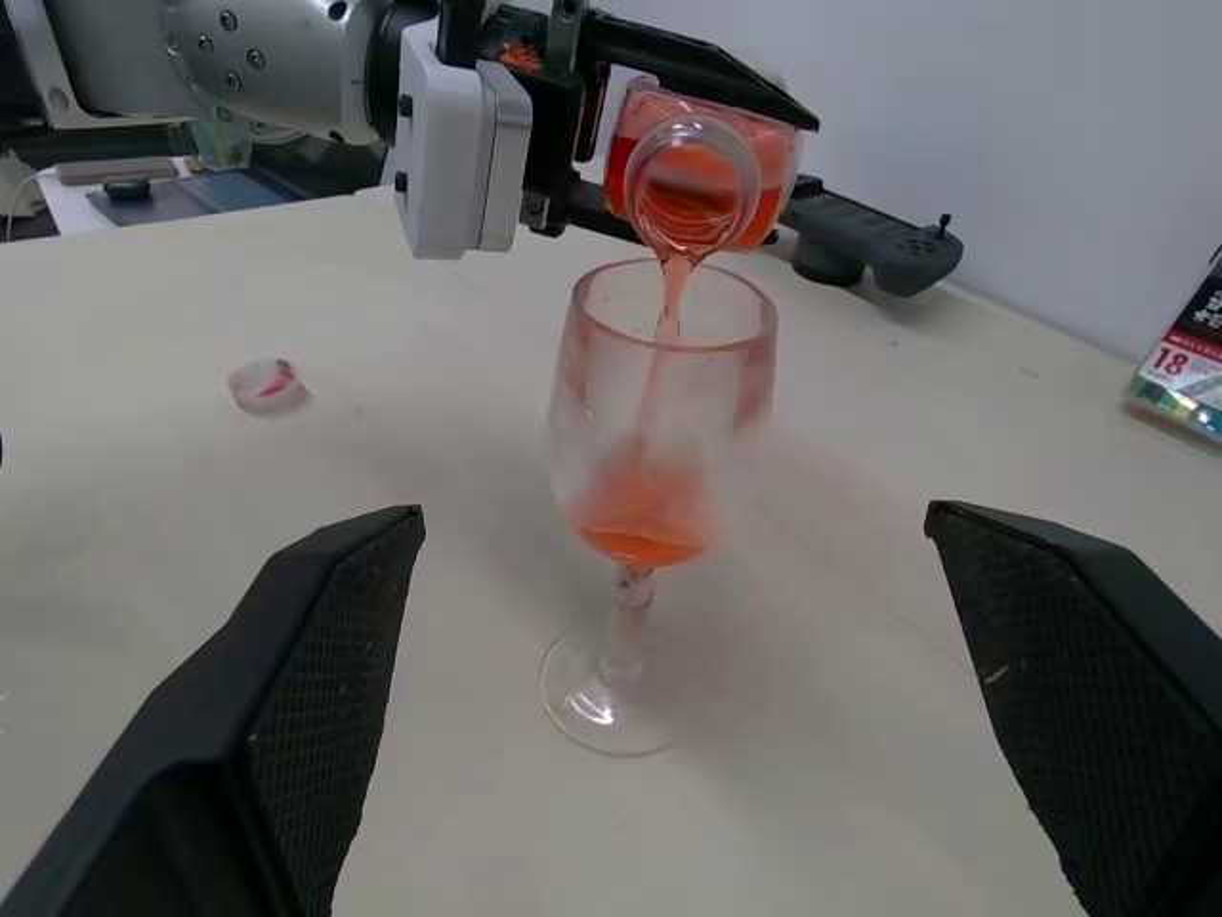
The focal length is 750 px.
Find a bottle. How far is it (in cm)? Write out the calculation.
Pixel: (701, 172)
Edge pixels: (609, 152), (781, 209)
Size in the image = sqrt((781 - 609)^2 + (209 - 152)^2) = 181 px
Real size: about 5.3 cm
Depth = focal length * real size / size in the image = 750 * 5.3 / 181 = 22.0 cm
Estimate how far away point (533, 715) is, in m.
0.29
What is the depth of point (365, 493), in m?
0.39
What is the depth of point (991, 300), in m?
0.66
